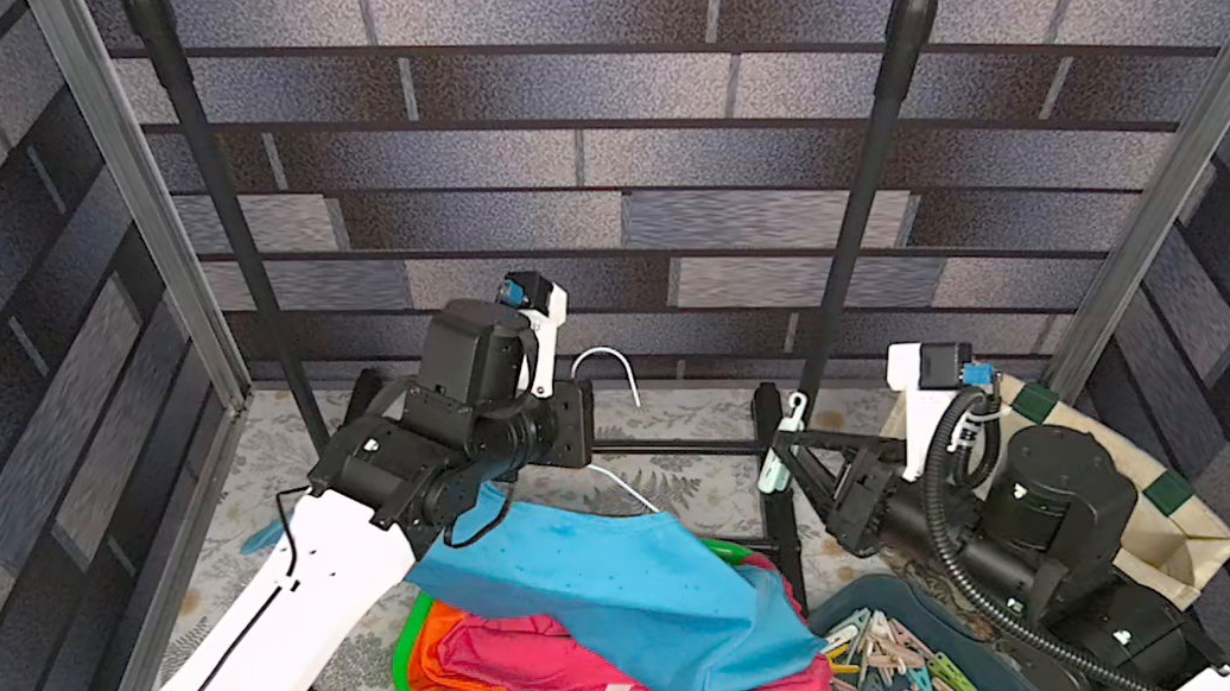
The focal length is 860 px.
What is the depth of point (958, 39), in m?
0.908
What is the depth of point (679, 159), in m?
1.016
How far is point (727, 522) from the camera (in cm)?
108.7
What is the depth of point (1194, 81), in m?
0.936
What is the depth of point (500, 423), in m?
0.601
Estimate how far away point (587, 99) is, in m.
0.960
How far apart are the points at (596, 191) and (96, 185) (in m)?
0.559
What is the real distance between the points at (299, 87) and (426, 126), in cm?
13.8
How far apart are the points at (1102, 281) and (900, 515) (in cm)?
76.2
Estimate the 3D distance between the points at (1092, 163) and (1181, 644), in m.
0.748
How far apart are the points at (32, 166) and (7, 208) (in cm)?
6.7
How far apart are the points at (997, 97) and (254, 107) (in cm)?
82.5
